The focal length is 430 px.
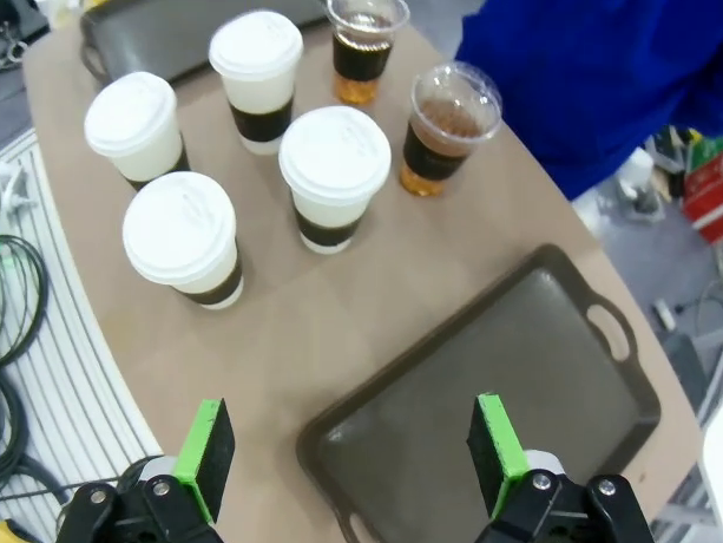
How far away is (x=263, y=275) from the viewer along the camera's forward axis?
460mm

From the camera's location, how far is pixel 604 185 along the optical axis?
1763mm

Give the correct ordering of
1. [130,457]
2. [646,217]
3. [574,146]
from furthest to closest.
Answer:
[646,217] > [574,146] > [130,457]

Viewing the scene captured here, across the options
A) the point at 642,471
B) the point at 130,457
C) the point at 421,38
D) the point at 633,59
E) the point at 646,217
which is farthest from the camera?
the point at 646,217

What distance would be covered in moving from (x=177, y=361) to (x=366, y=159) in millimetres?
285

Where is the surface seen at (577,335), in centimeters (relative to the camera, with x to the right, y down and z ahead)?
(27.0, 7.8, 48.5)

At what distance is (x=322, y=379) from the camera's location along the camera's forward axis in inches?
17.05

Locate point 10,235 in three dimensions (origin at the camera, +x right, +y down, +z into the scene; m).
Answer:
(-0.590, -0.067, 0.545)

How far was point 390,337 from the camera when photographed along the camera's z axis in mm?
456

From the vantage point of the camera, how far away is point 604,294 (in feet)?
1.679

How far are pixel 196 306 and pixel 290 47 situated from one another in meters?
0.282

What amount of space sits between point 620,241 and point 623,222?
10.7 cm

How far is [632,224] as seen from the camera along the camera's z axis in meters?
1.718

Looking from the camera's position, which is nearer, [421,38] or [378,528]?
[378,528]

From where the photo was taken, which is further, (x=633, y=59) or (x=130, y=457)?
(x=130, y=457)

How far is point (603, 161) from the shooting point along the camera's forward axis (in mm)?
550

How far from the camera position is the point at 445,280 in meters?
0.485

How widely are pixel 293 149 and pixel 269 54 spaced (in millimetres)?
109

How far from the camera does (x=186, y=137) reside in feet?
1.640

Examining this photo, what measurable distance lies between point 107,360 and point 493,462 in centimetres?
60.2

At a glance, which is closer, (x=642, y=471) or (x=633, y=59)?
(x=633, y=59)

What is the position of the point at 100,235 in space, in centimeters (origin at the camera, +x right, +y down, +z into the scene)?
(-31.2, -4.6, 44.7)

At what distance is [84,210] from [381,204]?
37.2 cm
